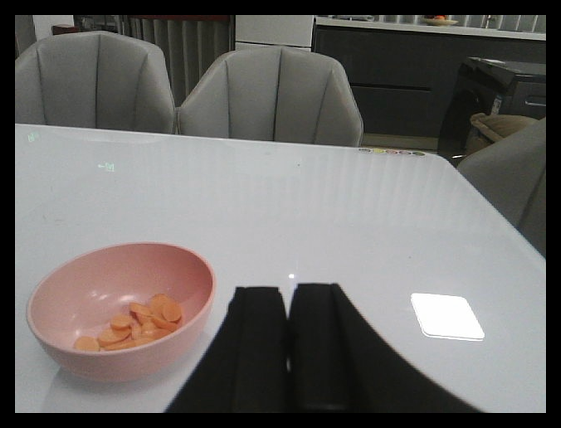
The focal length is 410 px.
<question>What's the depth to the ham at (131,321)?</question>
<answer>About 34.8 cm from the camera.</answer>
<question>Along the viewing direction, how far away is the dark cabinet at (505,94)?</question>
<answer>Its depth is about 159.4 cm.</answer>
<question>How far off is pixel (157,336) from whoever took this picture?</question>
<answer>Depth: 33.0 cm.</answer>
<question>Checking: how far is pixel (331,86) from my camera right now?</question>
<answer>It's about 106.3 cm away.</answer>
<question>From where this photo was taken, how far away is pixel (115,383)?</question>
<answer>Pixel (115,383) sits about 30.4 cm away.</answer>
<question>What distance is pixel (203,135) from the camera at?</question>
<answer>I'd say 107.4 cm.</answer>
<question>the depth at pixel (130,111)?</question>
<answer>The camera is 111.7 cm from pixel (130,111).</answer>
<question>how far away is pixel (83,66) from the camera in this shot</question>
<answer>Close to 112.3 cm.</answer>
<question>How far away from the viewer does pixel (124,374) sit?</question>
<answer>Roughly 27.4 cm.</answer>
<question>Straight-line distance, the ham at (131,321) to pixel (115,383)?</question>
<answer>roughly 5.4 cm</answer>
